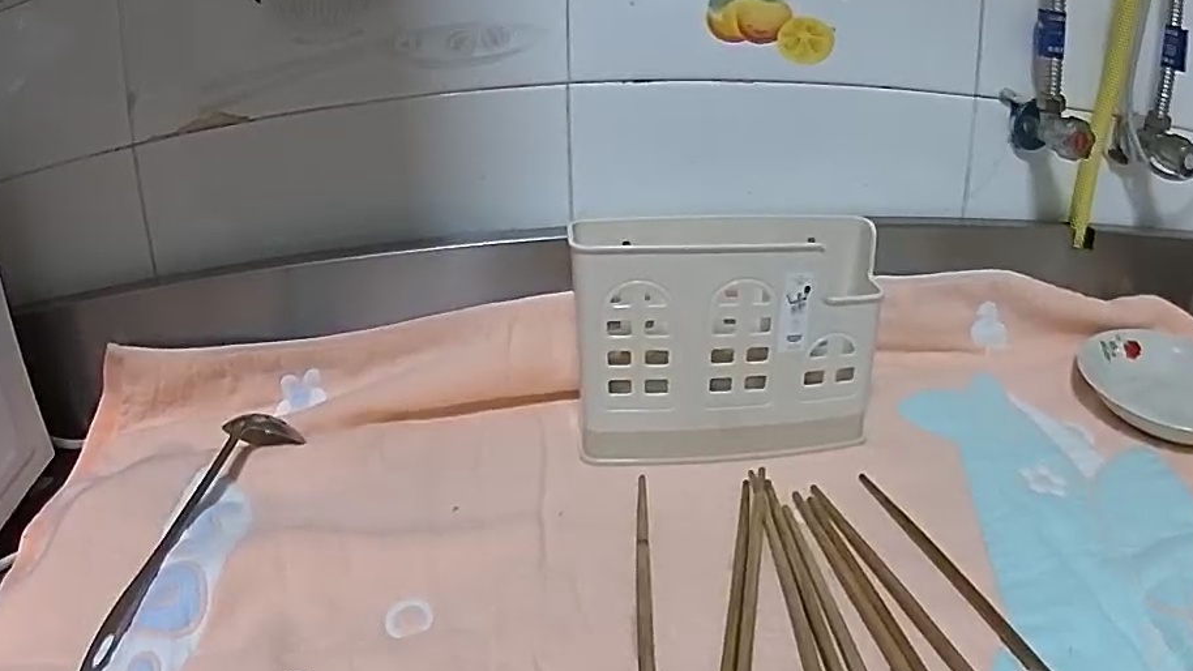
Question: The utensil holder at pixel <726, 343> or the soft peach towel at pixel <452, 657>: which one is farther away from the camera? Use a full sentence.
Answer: Looking at the utensil holder at pixel <726, 343> and the soft peach towel at pixel <452, 657>, the one further back is the utensil holder.

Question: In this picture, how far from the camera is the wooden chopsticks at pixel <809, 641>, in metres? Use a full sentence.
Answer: The wooden chopsticks at pixel <809, 641> lies at roughly 0.373 metres from the camera.

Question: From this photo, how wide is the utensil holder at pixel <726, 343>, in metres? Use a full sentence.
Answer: The utensil holder at pixel <726, 343> has a width of 0.190 metres.

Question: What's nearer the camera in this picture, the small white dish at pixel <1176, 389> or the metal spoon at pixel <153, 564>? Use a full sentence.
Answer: Depth-wise, of the small white dish at pixel <1176, 389> and the metal spoon at pixel <153, 564>, the nearer is the metal spoon.

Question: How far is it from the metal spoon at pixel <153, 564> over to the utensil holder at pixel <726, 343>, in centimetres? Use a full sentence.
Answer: The direct distance between the metal spoon at pixel <153, 564> and the utensil holder at pixel <726, 343> works out to 36.4 centimetres.

